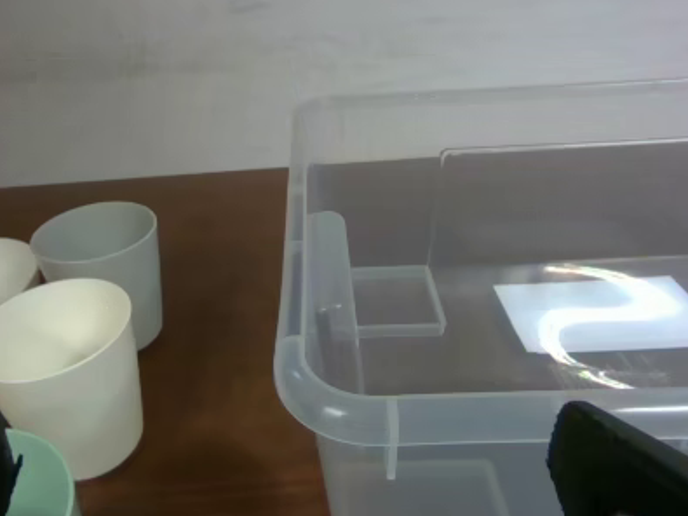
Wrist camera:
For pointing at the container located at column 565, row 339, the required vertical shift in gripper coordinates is down.
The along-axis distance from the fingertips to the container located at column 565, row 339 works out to 217 millimeters.
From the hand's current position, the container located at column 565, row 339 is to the right.
